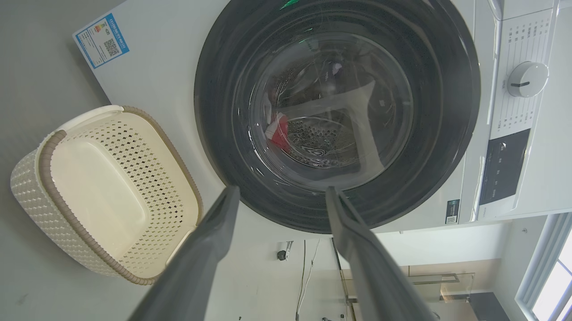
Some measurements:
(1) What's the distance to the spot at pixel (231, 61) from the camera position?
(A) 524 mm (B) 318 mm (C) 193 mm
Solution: B
